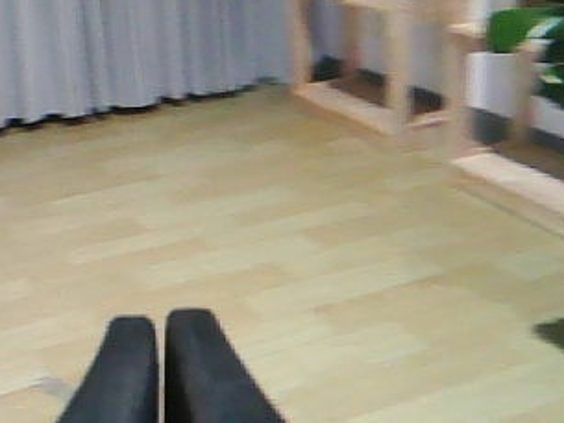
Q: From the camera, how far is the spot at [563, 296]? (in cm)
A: 214
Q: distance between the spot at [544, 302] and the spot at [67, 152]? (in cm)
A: 151
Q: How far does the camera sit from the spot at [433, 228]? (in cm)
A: 225
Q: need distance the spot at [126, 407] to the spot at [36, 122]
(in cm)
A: 319
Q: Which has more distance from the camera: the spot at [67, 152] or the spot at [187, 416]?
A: spot at [67, 152]
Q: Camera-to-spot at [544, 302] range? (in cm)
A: 212
